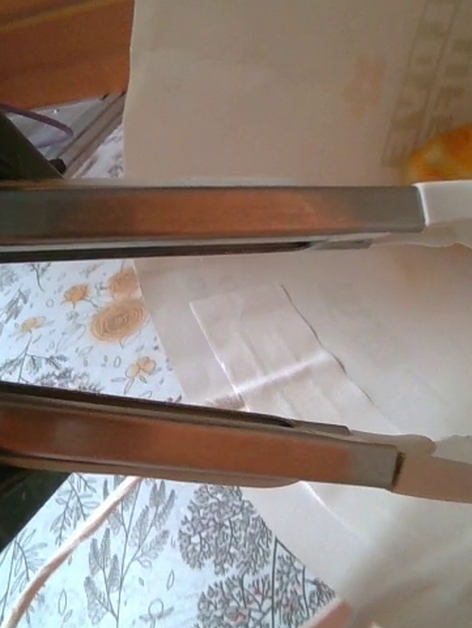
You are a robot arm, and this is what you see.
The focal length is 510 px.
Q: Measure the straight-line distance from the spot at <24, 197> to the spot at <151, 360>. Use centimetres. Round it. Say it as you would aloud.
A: Twenty-two centimetres
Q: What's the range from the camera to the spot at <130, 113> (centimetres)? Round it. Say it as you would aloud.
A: Sixteen centimetres
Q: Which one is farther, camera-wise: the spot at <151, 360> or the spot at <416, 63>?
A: The spot at <151, 360>
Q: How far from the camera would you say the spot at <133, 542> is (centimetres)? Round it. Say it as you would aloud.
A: Twenty-one centimetres
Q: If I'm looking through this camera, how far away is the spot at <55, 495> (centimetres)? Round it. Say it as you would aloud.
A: Twenty-four centimetres
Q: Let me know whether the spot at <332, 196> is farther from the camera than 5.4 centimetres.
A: Yes
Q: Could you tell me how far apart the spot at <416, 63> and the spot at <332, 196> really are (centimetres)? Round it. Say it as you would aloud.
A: Seventeen centimetres
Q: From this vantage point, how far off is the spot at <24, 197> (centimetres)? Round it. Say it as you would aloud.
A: Seven centimetres
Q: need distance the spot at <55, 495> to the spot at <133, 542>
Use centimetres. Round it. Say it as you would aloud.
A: Five centimetres
